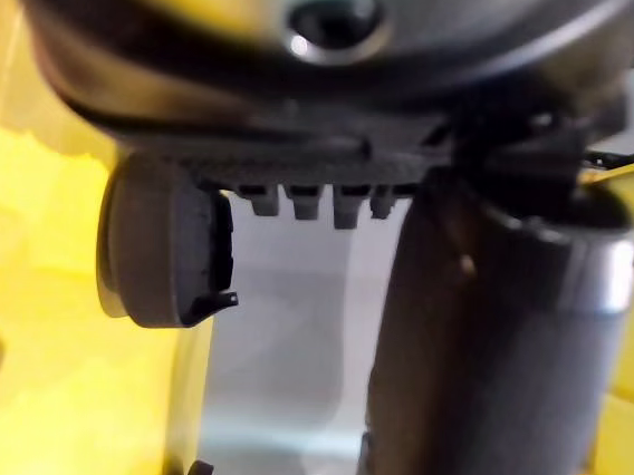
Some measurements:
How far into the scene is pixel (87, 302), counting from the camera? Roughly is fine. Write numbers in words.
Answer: One hundred ninety-three millimetres
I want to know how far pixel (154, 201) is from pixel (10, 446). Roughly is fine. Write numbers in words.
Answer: One hundred twenty-nine millimetres
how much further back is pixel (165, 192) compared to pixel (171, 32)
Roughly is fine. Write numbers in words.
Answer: One hundred forty-seven millimetres
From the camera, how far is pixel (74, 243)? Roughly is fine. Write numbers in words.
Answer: One hundred seventy-eight millimetres
